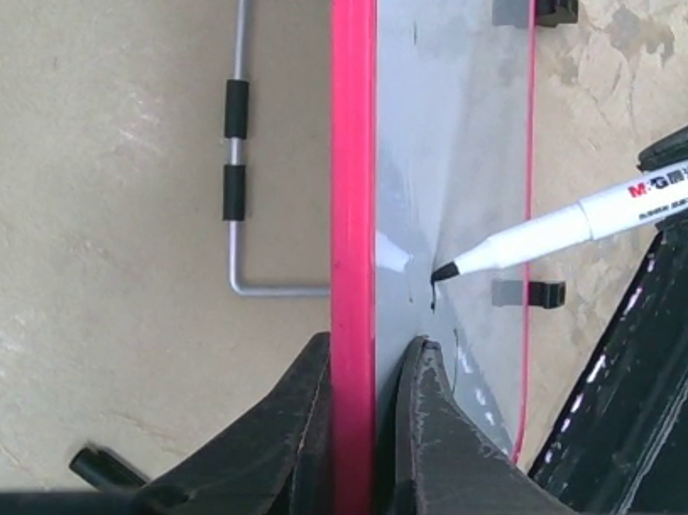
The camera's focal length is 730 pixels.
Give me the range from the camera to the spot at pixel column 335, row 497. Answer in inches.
~4.2 inches
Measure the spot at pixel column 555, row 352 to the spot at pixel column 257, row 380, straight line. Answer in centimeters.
~16.7 centimeters
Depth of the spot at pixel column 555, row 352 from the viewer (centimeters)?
~40.3 centimeters
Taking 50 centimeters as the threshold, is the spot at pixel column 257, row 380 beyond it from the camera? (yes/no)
no
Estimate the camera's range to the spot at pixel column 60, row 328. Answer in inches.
~12.9 inches
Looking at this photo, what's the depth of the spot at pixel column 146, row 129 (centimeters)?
~33.0 centimeters
